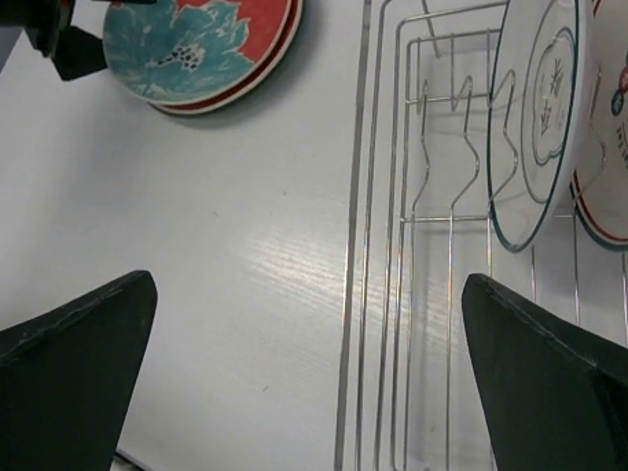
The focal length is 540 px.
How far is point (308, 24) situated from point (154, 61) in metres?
0.170

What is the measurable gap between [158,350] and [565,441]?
48.0 centimetres

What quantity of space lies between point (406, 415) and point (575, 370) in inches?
14.06

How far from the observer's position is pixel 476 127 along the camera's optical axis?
1.495 feet

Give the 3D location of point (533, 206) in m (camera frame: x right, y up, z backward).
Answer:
(0.133, 0.018, -0.322)

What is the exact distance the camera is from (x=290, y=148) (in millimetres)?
522

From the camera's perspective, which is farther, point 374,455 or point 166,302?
point 166,302

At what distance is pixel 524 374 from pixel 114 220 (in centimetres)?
54.7

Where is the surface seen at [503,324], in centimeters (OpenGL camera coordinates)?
(4.0, -1.9, -11.4)

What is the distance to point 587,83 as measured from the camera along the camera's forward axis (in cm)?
24.1

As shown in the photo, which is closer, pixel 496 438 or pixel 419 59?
pixel 496 438

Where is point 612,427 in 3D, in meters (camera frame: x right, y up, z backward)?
(0.039, -0.025, -0.071)

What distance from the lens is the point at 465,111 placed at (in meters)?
0.463

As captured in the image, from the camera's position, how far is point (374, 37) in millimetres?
519

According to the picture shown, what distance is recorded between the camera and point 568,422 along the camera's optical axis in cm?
8.4

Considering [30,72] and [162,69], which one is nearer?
[162,69]

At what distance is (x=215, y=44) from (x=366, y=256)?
278 millimetres

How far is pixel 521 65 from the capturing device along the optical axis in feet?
1.229

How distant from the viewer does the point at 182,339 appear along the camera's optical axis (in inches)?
20.20

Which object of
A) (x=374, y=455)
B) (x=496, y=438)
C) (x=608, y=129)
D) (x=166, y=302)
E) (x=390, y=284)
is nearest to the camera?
(x=496, y=438)

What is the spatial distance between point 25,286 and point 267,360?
31.8 cm

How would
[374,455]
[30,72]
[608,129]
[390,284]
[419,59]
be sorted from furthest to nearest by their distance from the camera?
1. [30,72]
2. [419,59]
3. [390,284]
4. [374,455]
5. [608,129]

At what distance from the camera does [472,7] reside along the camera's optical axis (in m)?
0.484
